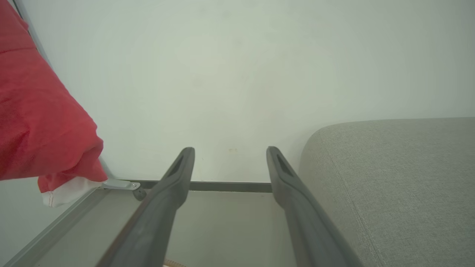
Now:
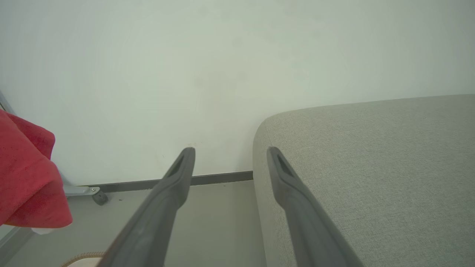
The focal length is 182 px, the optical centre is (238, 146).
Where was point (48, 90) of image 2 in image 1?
[104, 88]
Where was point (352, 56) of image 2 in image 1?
[429, 63]
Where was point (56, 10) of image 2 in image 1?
[117, 11]
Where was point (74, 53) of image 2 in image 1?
[130, 54]
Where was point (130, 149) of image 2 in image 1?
[172, 149]
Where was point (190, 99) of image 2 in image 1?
[237, 103]
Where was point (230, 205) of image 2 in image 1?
[267, 219]
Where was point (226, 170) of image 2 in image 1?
[264, 179]
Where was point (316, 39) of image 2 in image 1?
[387, 42]
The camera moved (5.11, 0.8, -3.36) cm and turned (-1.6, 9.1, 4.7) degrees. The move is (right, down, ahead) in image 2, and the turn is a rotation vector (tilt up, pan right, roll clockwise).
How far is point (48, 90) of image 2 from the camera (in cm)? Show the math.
Match in image 1: (104, 88)
Lens distortion: too large to triangulate
Estimated depth ≈ 57.8 cm
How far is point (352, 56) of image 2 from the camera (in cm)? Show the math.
Match in image 1: (429, 63)
Lens distortion: too large to triangulate
Estimated depth ≈ 52.8 cm
